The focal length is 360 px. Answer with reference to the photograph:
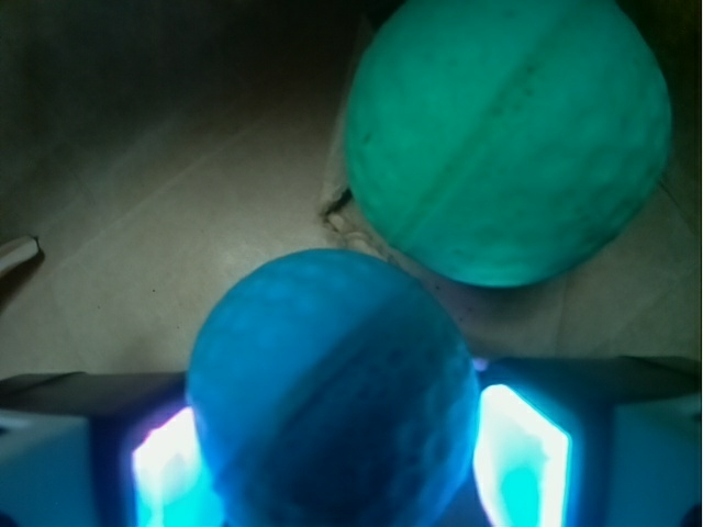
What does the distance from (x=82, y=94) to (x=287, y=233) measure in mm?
52

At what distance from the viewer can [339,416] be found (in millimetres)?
41

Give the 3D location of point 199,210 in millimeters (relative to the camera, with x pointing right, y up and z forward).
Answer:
(-29, 13, 78)

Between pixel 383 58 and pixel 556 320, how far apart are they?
5.3cm

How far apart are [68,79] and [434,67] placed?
0.249 ft

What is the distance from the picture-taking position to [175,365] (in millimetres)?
73

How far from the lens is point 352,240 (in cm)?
7.0

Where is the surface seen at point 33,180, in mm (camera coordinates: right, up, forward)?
(-68, 20, 76)

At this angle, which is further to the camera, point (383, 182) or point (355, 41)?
point (355, 41)

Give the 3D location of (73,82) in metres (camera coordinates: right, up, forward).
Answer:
(-0.054, 0.039, 0.070)

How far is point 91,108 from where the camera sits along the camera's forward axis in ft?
0.241

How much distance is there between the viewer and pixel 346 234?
0.230ft

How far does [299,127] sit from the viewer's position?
3.03 inches

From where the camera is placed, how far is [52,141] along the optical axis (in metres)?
0.074

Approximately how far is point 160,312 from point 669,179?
0.103 meters

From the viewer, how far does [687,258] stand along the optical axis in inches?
2.40

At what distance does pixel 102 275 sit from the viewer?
7.8 cm

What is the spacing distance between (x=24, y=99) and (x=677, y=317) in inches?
5.29

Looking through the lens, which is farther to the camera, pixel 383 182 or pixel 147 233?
pixel 147 233

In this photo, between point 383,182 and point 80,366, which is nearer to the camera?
point 383,182
